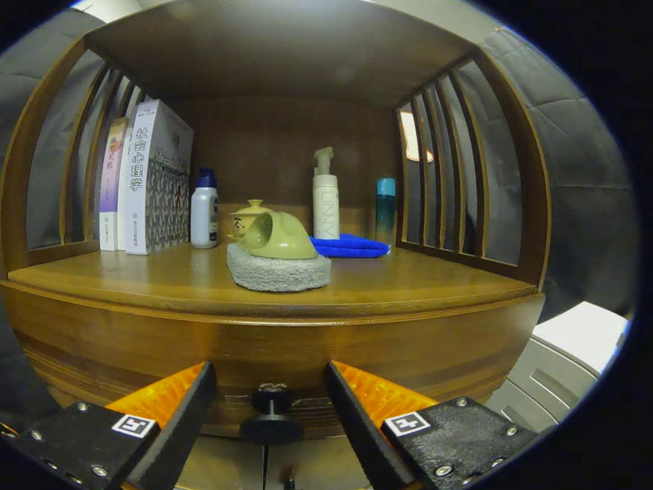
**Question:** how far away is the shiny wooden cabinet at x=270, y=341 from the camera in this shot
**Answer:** 13.0 centimetres

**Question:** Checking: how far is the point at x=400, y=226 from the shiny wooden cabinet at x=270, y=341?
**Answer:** 46.9 centimetres

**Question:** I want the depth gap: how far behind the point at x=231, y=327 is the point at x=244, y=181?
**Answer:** 43.4 centimetres

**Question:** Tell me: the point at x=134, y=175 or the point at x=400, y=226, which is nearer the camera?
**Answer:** The point at x=134, y=175

